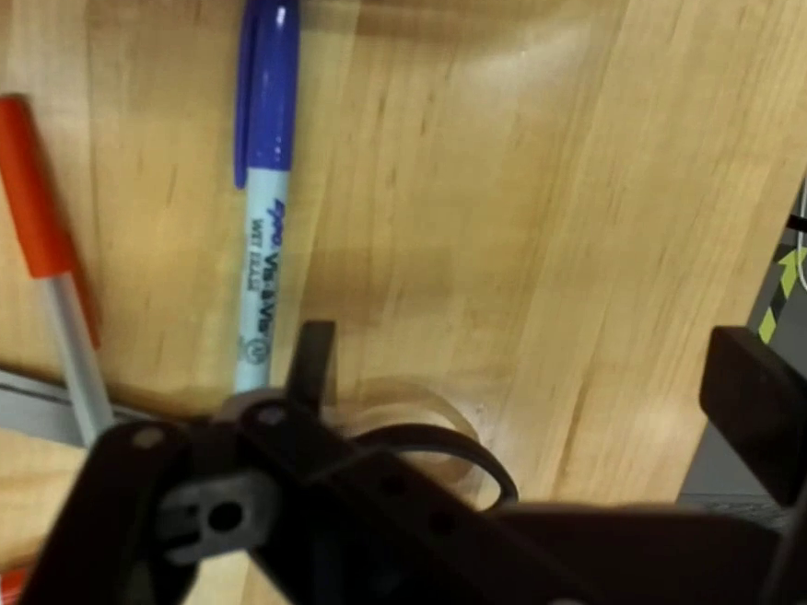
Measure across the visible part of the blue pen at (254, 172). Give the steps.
Physical span ≈ 1.4 cm
Opposite edges: (235, 171), (288, 175)
Span in the image = √((288 - 235)² + (175 - 171)²) = 53 px
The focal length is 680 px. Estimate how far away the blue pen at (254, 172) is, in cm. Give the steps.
Distance = focal length × physical span / span in the image = 680 × 1.4 / 53 = 18.0 cm
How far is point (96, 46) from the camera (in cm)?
16.3
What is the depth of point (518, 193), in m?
0.212
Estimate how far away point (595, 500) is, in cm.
26.9
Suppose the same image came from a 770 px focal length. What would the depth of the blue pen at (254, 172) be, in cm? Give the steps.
Distance = focal length × physical span / span in the image = 770 × 1.4 / 53 = 20.3 cm
